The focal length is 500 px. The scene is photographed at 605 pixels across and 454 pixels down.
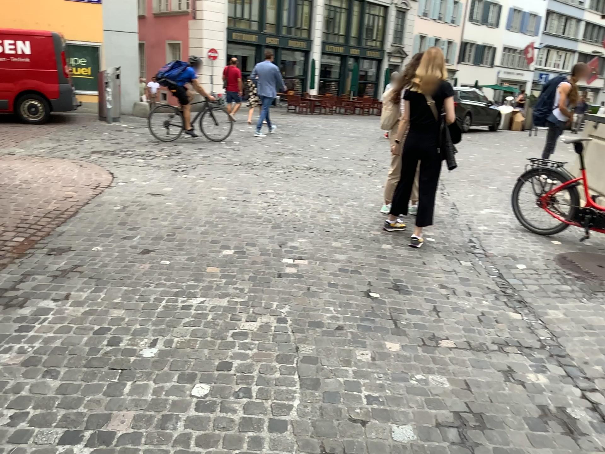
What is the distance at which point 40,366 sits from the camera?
95.0 inches

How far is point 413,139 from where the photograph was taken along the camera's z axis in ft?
14.4

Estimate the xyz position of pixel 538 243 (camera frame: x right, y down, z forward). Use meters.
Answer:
(2.28, 0.15, 4.74)

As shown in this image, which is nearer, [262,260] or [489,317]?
[489,317]

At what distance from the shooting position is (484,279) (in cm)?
388

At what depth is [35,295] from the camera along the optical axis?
3152 millimetres

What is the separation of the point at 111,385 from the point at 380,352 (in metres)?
1.38

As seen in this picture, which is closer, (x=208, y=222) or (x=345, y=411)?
(x=345, y=411)

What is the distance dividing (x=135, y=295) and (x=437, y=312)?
6.41 ft

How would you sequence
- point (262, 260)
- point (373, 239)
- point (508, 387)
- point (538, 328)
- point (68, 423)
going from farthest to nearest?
1. point (373, 239)
2. point (262, 260)
3. point (538, 328)
4. point (508, 387)
5. point (68, 423)

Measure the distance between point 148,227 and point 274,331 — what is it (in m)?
2.15

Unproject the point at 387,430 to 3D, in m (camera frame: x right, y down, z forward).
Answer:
(0.38, 0.86, 2.13)

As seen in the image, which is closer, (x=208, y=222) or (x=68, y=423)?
(x=68, y=423)

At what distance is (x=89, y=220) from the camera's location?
4668 mm

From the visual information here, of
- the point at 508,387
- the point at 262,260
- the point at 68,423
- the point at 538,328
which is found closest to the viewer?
the point at 68,423

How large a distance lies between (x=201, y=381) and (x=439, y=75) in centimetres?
320

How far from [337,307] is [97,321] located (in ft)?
4.75

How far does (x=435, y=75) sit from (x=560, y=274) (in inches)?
75.7

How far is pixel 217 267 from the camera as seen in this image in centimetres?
373

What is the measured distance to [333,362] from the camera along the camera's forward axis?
2607 millimetres

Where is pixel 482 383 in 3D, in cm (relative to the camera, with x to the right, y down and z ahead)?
(93, 79, 254)

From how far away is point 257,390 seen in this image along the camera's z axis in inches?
91.7

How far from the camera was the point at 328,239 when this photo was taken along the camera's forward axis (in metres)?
4.50
